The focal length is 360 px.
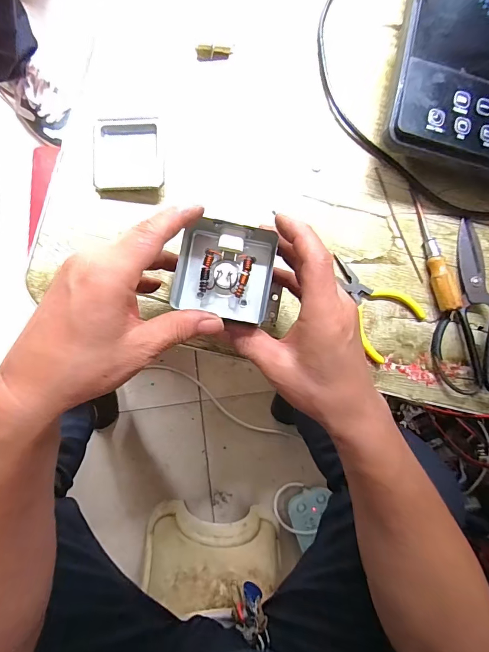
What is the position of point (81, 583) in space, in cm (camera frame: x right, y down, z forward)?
(-17.4, 27.4, 37.8)

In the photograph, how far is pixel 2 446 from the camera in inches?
8.09

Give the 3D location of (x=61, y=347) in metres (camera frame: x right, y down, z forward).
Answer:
(-0.104, 0.012, 0.202)

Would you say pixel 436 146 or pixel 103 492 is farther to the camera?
pixel 103 492

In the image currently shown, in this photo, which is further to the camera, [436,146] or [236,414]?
[236,414]

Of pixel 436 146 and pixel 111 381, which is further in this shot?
pixel 436 146

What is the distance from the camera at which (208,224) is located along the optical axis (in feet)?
0.896

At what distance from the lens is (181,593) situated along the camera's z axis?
57.8 cm

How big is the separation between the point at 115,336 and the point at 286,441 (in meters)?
0.699

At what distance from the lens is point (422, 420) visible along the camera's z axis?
0.793 m

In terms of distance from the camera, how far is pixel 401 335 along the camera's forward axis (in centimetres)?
39.9

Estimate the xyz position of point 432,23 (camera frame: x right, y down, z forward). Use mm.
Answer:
(185, -298, 350)

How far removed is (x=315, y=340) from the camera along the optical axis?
245 mm

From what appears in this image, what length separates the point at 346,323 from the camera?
24.6cm

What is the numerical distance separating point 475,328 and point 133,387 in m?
0.663

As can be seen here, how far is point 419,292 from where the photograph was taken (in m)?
0.403

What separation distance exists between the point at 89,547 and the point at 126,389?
1.411 feet

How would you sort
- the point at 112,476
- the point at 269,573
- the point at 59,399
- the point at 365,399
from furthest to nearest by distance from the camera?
the point at 112,476 → the point at 269,573 → the point at 365,399 → the point at 59,399

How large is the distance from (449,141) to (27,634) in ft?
1.818

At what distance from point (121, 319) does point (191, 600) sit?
1.825ft

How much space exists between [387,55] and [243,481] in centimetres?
82.3

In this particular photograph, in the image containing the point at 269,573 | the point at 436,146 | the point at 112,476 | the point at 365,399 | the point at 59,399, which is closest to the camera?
the point at 59,399

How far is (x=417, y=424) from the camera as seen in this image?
80.1 centimetres
